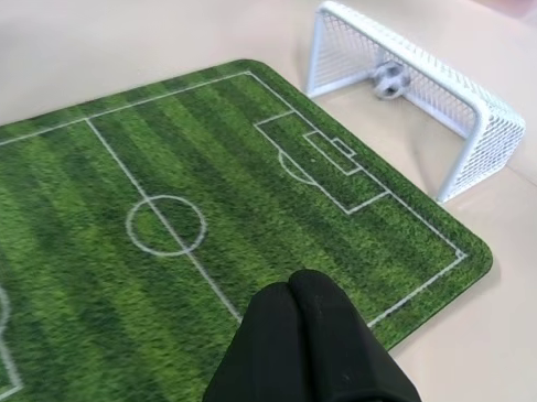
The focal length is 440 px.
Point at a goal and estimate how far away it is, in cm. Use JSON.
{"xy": [419, 94], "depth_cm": 28.7}
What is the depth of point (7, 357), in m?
0.154
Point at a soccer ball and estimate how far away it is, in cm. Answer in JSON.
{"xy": [389, 78], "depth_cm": 27.6}
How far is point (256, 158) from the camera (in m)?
0.234
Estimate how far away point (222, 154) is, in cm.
23.3
